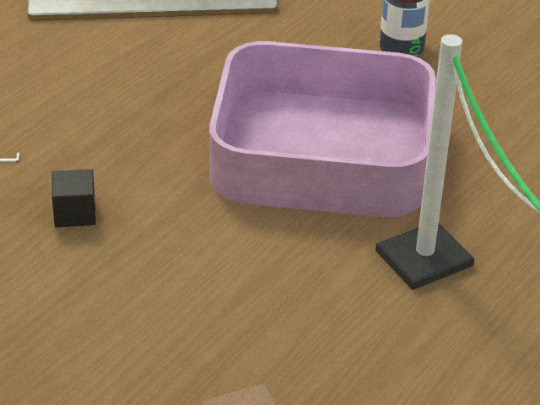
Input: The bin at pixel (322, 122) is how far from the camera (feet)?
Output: 6.1 ft
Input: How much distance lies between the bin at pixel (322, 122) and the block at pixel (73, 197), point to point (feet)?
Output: 1.2 ft
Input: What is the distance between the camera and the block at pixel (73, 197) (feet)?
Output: 5.5 ft
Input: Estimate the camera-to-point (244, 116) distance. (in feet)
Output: 6.1 ft
